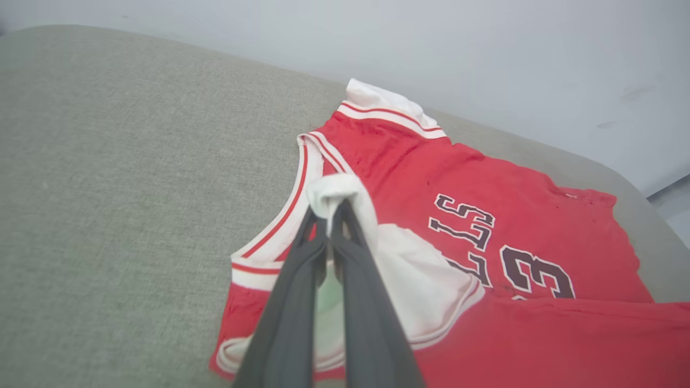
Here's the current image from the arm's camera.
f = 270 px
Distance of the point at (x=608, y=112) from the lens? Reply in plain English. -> The picture puts the point at (x=608, y=112) at a depth of 25.2 inches.
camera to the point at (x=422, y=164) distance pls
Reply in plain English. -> The camera is separated from the point at (x=422, y=164) by 11.7 inches.
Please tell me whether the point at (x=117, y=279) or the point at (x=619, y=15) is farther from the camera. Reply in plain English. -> Comparing the point at (x=619, y=15) and the point at (x=117, y=279), the more distant object is the point at (x=619, y=15).
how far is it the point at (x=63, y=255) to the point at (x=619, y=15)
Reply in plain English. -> Taking depth into account, the point at (x=63, y=255) and the point at (x=619, y=15) are 33.7 inches apart.
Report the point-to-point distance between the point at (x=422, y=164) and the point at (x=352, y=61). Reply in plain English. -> Measured point to point, the point at (x=422, y=164) and the point at (x=352, y=61) are 13.7 inches apart.
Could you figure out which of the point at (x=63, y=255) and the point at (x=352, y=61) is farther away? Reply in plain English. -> Of the point at (x=63, y=255) and the point at (x=352, y=61), the one sitting further away is the point at (x=352, y=61).
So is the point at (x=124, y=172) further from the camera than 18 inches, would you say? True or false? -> False
